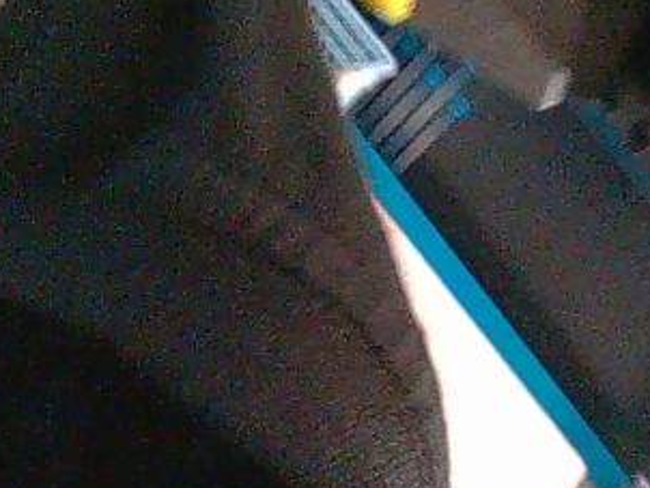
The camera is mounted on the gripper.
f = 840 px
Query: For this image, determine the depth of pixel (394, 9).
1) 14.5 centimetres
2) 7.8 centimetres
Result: 1
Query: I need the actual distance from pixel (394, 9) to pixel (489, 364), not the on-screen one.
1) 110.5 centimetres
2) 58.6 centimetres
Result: 2
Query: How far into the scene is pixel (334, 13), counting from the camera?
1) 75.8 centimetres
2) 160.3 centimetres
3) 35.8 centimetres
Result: 1
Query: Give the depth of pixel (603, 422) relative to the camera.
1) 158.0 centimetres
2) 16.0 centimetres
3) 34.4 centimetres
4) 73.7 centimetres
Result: 4
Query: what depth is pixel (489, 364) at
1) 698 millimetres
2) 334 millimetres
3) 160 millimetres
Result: 1
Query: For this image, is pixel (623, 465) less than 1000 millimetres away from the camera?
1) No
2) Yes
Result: 2
